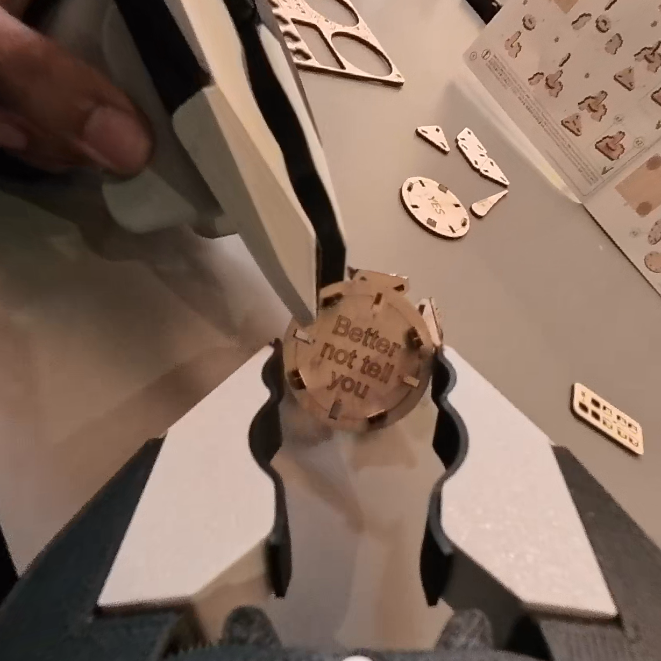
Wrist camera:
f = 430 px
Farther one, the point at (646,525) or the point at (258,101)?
the point at (646,525)

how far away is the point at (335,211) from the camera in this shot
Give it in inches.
around 6.3 inches

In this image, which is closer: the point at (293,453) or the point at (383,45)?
the point at (293,453)

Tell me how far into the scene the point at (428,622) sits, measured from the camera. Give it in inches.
around 5.7 inches

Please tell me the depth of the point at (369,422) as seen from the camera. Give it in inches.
around 5.9 inches

